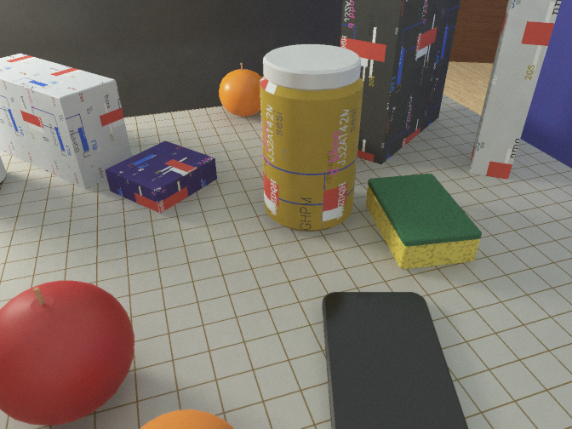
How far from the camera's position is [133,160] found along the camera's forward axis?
476 mm

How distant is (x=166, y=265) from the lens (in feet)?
1.25

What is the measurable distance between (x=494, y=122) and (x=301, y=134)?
0.736ft

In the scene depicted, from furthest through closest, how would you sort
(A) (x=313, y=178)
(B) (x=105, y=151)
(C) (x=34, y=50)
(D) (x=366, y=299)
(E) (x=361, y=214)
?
(C) (x=34, y=50)
(B) (x=105, y=151)
(E) (x=361, y=214)
(A) (x=313, y=178)
(D) (x=366, y=299)

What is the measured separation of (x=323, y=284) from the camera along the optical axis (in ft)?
1.18

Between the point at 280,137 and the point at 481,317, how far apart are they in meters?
0.20

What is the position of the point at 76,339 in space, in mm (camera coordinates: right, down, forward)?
(-105, 62, 236)

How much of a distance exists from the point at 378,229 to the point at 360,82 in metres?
0.13

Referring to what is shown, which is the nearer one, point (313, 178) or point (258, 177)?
point (313, 178)

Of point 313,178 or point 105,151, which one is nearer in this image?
point 313,178

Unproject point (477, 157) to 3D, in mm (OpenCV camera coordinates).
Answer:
(201, -60, 489)

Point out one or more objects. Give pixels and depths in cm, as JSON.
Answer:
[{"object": "box", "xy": [162, 175], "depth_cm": 44.9}, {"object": "jar", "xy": [310, 134], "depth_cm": 35.8}]

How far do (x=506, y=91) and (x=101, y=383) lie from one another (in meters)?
0.42

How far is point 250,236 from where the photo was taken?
41.2cm

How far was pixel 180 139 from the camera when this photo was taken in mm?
577

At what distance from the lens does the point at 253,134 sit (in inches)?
23.08

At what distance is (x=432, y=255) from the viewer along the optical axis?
14.48 inches

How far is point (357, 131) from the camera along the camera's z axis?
1.251 ft
